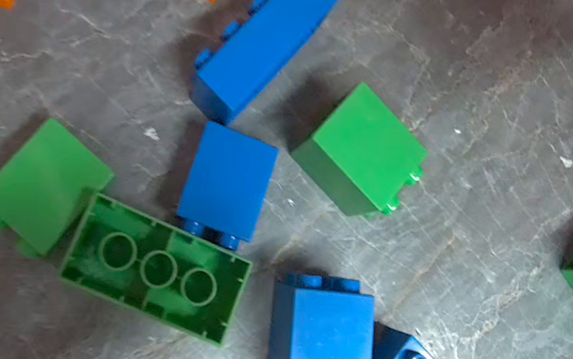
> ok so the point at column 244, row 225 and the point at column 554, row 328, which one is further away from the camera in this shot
The point at column 554, row 328.
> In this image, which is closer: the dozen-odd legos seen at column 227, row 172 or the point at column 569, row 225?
The dozen-odd legos seen at column 227, row 172.
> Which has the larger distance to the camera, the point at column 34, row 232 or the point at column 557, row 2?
The point at column 557, row 2.
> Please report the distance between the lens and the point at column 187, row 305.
17.1 centimeters.
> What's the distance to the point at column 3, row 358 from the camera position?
16.5 centimeters.
